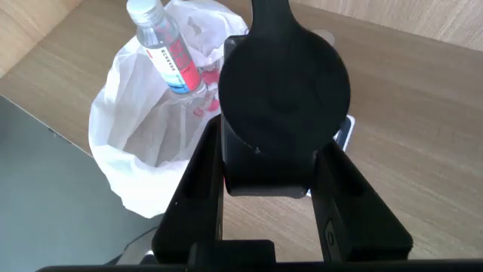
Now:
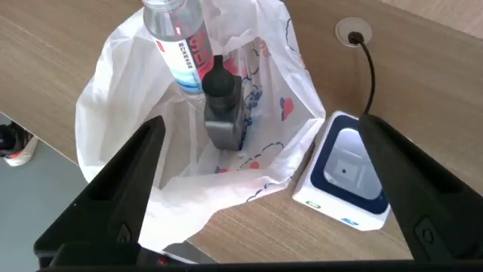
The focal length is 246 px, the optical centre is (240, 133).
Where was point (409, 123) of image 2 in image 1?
[368, 111]
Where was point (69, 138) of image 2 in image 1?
[87, 136]
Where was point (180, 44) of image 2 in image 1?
[162, 51]
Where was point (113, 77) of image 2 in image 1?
[120, 84]
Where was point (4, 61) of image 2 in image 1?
[43, 82]
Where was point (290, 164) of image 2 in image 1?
hidden
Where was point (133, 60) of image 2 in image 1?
[135, 70]
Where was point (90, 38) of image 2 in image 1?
[107, 60]
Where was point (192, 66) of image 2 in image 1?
[174, 69]
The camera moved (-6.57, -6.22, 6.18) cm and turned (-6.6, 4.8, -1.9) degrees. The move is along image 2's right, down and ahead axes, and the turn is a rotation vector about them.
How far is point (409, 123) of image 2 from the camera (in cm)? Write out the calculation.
Match in image 1: (368, 111)
Lens distortion: small
Corrected for the turn = (368, 111) rotated by (6.6, -4.8, 1.9) degrees = (346, 87)
Disparity in x = 346 - 409 = -63 px
Pixels from centre = 346 - 240 = 106 px
Depth = (focal length × move right - pixels from centre × move ahead) / disparity = (246 × (-6.57) - 106 × 6.18) / (-63) = (-1616.22 - 655.08) / (-63) = -2271.3 / (-63) = 36.1 cm
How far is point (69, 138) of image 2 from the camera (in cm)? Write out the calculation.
Match in image 1: (87, 136)
Lens distortion: small
Corrected for the turn = (87, 136) rotated by (6.6, -4.8, 1.9) degrees = (56, 101)
Disparity in y = 101 - 138 = -37 px
Pixels from centre = 101 - 133 = -32 px
Depth = (focal length × move down - pixels from centre × move ahead) / disparity = (246 × (-6.22) - (-32) × 6.18) / (-37) = (-1530.12 - (-197.76)) / (-37) = -1332.36 / (-37) = 36.0 cm
